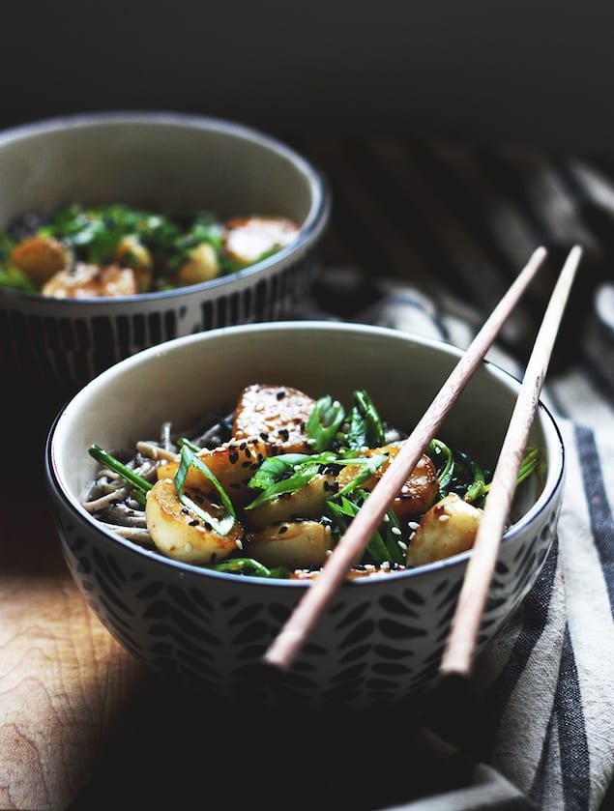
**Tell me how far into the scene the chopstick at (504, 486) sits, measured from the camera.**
0.437 m

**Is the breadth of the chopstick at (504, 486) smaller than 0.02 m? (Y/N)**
Y

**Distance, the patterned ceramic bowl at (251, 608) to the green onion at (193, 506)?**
0.055 m

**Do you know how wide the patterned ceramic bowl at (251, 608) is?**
0.150 m

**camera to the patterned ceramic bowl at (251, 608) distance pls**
0.424 m

